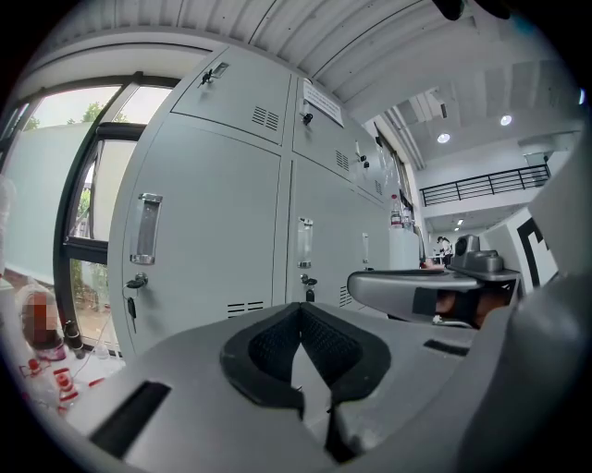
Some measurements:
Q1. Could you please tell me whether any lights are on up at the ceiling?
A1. Yes, a few round lights are glowing on the ceiling at the right.

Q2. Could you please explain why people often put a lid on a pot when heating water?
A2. A lid traps heat and steam, so the water heats up faster and less energy is wasted.

Q3. Give me the range from the camera to the spot at pixel [293, 136]. Give it in cm. Round it.
A3. 33

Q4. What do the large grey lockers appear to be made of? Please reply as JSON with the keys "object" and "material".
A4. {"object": "lockers", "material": "metal"}

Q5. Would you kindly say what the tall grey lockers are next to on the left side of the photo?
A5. Next to the windows

